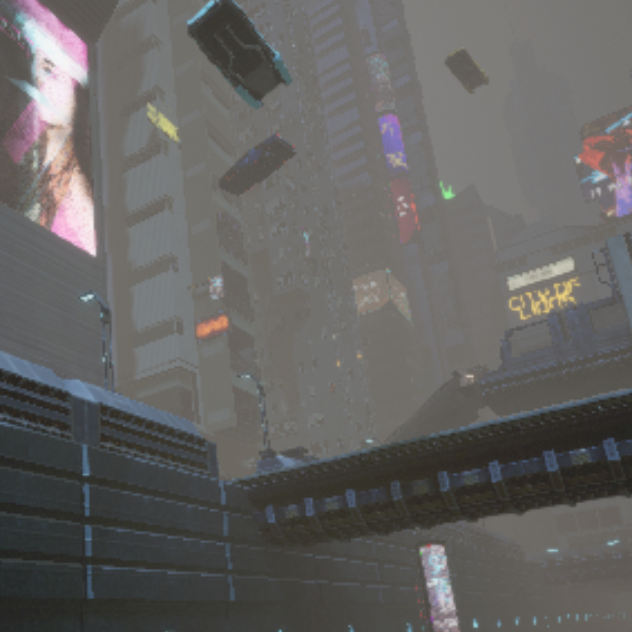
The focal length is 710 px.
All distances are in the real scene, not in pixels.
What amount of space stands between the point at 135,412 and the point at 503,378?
3037 cm

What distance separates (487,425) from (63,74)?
3681 cm

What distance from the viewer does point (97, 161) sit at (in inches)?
1595

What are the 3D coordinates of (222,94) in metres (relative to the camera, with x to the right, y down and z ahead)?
(-10.12, -21.84, 75.93)

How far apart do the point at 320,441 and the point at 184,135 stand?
107ft

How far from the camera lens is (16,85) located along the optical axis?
163ft

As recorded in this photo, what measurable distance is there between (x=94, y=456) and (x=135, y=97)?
200ft

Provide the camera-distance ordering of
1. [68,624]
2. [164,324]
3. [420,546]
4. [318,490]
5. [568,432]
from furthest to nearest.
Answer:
[164,324] > [420,546] > [318,490] > [568,432] > [68,624]

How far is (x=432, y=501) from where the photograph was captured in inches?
799

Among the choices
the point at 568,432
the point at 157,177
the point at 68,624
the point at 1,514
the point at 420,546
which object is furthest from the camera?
the point at 157,177

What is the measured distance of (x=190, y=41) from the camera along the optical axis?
243 feet

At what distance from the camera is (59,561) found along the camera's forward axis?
14.1 metres

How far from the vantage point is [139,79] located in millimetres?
71191

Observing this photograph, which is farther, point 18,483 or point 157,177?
point 157,177

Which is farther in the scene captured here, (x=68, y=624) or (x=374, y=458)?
(x=374, y=458)

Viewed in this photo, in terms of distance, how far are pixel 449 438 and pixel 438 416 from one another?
87.7 feet

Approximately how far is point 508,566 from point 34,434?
46.3 m

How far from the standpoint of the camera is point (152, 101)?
69.3m

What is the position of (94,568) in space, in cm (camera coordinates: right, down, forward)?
(-493, 562, 1476)

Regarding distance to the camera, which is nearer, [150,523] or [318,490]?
[150,523]

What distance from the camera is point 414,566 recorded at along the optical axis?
114ft

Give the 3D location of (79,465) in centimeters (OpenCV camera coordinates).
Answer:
(-543, 341, 1541)

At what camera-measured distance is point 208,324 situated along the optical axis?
201 feet
